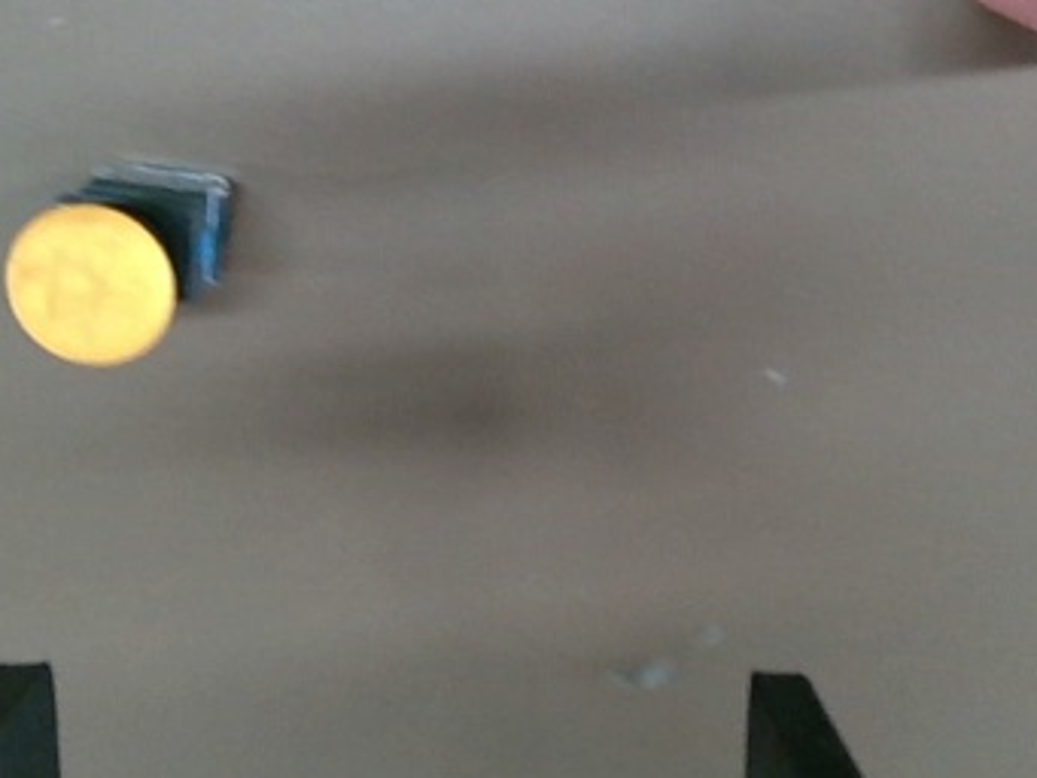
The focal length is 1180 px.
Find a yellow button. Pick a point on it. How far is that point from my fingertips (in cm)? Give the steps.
Where the fingertips would meet: pixel (413, 703), depth ≈ 16.4 cm
Yellow button: pixel (89, 278), depth ≈ 27.4 cm
Forward = object depth − fingertip depth = 27.4 − 16.4 = 11.0 cm
Right of the fingertips ≈ -8.3 cm
Down from the fingertips ≈ -5.9 cm
Total distance = √(forward² + right² + down²) = √(11.0² + (-8.3)² + (-5.9)²) = 15.0 cm
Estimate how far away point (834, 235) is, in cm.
35.3
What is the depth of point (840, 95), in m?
0.343
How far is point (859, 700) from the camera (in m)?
0.396
